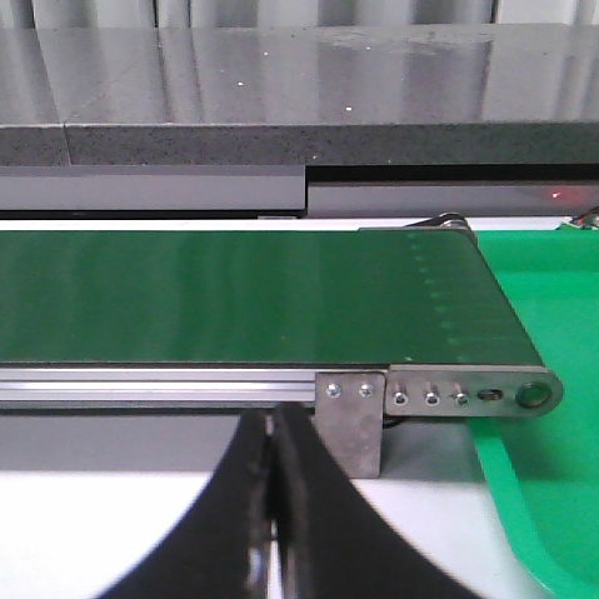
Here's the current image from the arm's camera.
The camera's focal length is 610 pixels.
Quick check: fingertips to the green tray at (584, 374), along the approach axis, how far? Around 24.7 cm
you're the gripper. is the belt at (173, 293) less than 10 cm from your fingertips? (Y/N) N
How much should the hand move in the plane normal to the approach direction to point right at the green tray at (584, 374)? 19.3 cm to the right, then 11.7 cm down
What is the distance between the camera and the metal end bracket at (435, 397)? Around 28.9 cm
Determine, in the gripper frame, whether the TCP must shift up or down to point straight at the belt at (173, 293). Down
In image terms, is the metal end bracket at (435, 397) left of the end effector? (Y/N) N
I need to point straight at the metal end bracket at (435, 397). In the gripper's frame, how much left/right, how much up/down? 7.5 cm to the right, then 7.9 cm down
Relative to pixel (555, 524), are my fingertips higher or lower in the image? Higher
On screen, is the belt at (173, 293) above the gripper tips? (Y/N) Y
